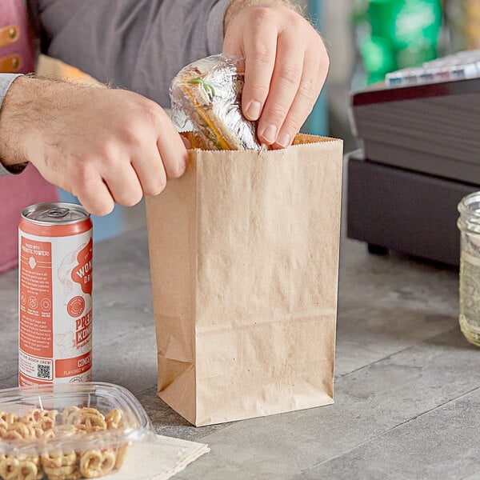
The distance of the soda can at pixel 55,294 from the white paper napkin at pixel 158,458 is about 0.156 metres.
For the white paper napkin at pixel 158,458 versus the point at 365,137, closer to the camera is the white paper napkin at pixel 158,458.
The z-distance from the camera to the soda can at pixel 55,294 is 1.101 metres.
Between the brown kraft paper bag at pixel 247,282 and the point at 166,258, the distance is 0.072 metres.
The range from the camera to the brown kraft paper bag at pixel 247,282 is 1.118 metres.
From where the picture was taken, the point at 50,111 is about 1.091 metres away.
